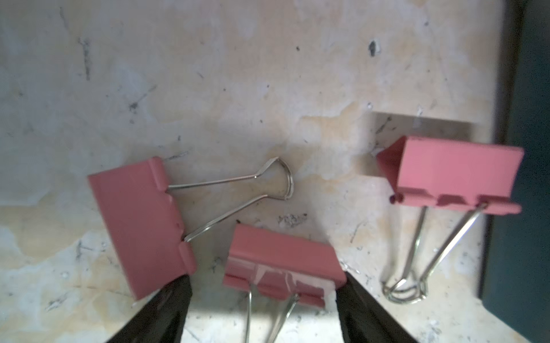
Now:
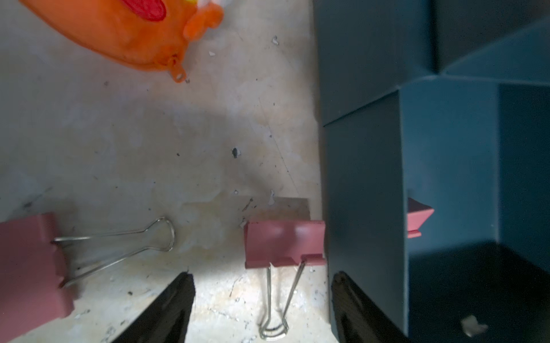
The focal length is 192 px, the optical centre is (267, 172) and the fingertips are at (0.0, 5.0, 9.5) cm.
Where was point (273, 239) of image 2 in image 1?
[439, 166]
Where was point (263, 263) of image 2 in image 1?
[423, 199]
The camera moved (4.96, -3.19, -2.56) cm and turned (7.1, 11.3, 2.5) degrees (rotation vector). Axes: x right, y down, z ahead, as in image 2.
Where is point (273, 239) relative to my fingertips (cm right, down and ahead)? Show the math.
Same point in image 1: (439, 166)
Lens distortion: small
With the camera's turn undone = (439, 166) rotated by (-7.1, -11.3, -2.5) degrees = (381, 183)
Shift in x = 381 - 273 = 108 px
Pixels from centre = 381 - 267 = 114 px
Depth = (focal length × move right - pixels from centre × move ahead) / shift = (192 × 4.96 - 114 × (-2.56)) / 108 = (952.32 - (-291.84)) / 108 = 1244.16 / 108 = 11.5 cm
Right of the camera ≈ 0.4 cm
Down from the camera ≈ 3.8 cm
Offset = (right, down, depth) - fingertips = (0.4, 3.8, 11.5) - (0.0, 5.0, 9.5) = (0.4, -1.2, 2.0) cm
Is that point where the fingertips would close? no
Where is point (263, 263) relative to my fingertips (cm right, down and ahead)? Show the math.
Same point in image 1: (423, 199)
Lens distortion: small
With the camera's turn undone = (423, 199) rotated by (-7.1, -11.3, -2.5) degrees = (372, 213)
Shift in x = 372 - 263 = 109 px
Pixels from centre = 372 - 267 = 105 px
Depth = (focal length × move right - pixels from centre × move ahead) / shift = (192 × 4.96 - 105 × (-2.56)) / 109 = (952.32 - (-268.8)) / 109 = 1221.12 / 109 = 11.2 cm
Right of the camera ≈ -0.2 cm
Down from the camera ≈ 5.0 cm
Offset = (right, down, depth) - fingertips = (-0.2, 5.0, 11.2) - (0.0, 5.0, 9.5) = (-0.2, 0.0, 1.7) cm
Is that point where the fingertips would close? no
